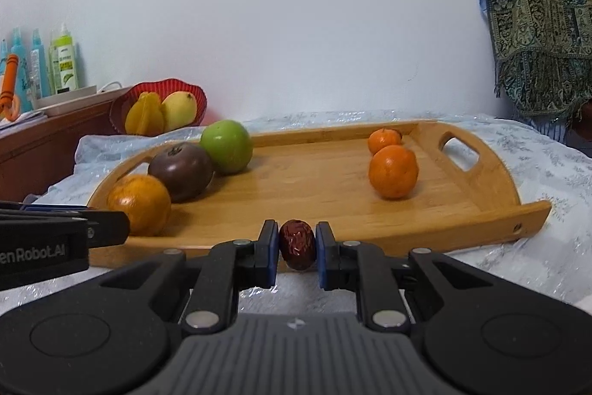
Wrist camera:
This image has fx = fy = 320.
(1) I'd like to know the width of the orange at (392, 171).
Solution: 41mm
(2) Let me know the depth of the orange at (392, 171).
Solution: 241mm
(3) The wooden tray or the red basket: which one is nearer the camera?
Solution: The wooden tray
